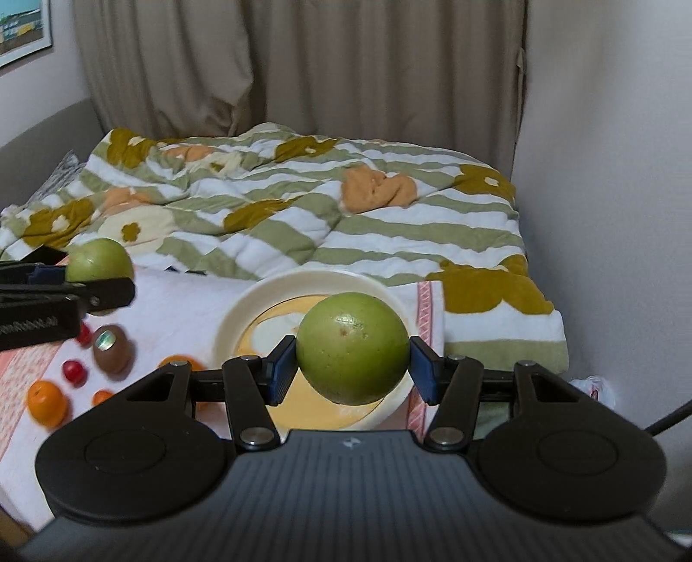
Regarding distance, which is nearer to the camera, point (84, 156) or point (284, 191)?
point (284, 191)

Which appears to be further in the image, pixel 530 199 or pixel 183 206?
pixel 530 199

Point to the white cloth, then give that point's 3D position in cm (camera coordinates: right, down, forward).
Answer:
(182,303), at (-21.4, 4.7, 37.2)

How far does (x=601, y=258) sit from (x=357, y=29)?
1.18 metres

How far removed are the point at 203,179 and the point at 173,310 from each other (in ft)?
2.37

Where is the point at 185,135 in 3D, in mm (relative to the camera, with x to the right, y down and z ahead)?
(-801, -638, 1336)

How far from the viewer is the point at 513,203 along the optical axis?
939 mm

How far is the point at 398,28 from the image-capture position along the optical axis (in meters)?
1.01

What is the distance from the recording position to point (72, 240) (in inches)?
31.62

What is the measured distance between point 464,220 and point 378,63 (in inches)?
31.30

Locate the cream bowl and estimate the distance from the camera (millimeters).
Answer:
(242,311), 333 millimeters

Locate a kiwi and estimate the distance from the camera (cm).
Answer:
[111,349], 27.4 cm

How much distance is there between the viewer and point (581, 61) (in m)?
0.56

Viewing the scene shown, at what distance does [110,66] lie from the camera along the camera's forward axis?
1.09 m

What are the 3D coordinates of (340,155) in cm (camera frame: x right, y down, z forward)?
(-3.6, -38.8, 109.0)

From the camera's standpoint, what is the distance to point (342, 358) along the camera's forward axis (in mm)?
114

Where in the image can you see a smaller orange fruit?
(103,397)

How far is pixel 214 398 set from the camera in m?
0.09

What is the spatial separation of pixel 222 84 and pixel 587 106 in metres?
1.33

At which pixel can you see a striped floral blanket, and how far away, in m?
[303,208], 0.785 m

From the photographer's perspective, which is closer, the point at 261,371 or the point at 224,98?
the point at 261,371

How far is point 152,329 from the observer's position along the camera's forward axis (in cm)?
33.7
